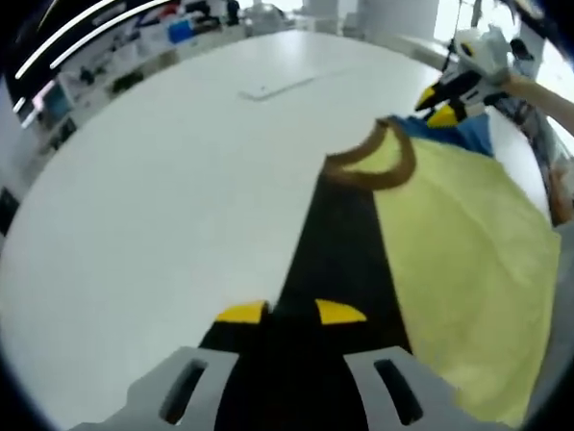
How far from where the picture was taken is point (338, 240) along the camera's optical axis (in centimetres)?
14.5

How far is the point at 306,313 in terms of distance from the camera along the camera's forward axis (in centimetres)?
11.9

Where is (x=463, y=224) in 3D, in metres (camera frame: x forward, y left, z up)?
(0.144, -0.173, -0.009)

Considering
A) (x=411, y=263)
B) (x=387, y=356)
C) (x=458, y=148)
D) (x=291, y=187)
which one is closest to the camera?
(x=387, y=356)

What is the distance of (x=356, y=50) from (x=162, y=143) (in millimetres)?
649

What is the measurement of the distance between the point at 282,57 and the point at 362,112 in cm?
33.3

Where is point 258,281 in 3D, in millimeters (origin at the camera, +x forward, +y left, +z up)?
(136, 20, -45)

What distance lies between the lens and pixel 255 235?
15.5 centimetres

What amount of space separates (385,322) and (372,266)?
0.042 meters

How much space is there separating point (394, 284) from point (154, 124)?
1.268ft

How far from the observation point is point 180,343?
110 mm

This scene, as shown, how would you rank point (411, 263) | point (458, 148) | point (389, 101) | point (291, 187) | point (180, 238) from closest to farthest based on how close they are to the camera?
point (411, 263) → point (180, 238) → point (291, 187) → point (458, 148) → point (389, 101)

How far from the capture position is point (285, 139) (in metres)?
0.215

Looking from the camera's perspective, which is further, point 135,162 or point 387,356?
point 135,162

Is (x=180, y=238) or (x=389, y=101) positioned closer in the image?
(x=180, y=238)

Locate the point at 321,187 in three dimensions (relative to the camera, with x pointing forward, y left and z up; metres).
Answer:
(0.171, -0.029, 0.024)

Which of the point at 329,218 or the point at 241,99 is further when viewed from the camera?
the point at 241,99

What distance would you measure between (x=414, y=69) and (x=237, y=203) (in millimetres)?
672

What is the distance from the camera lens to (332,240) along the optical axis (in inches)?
5.74

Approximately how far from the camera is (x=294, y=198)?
0.172 m

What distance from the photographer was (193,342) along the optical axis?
0.365 feet

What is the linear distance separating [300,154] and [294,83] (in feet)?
0.648

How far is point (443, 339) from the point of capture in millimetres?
95
